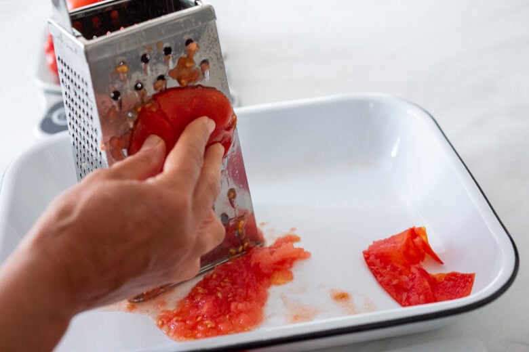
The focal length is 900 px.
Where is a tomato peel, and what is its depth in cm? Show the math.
Position in the image: (410, 271)
Edges: (368, 248), (467, 295)
Size in pixels = √((467 − 368)² + (295 − 248)²) = 110 px
Physical size ≈ 8.3 cm
Distance from the camera = focal length × physical size ÷ size in pixels = 900 × 8.3 ÷ 110 = 67.9 cm
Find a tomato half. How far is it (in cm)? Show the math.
Position in the image: (182, 115)
Edges: (135, 123), (232, 108)
Size in pixels = √((232 − 135)² + (123 − 108)²) = 98 px
Physical size ≈ 6.9 cm
Distance from the camera = focal length × physical size ÷ size in pixels = 900 × 6.9 ÷ 98 = 63.4 cm
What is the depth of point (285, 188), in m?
0.807
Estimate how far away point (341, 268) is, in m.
0.702
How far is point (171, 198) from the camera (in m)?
0.521
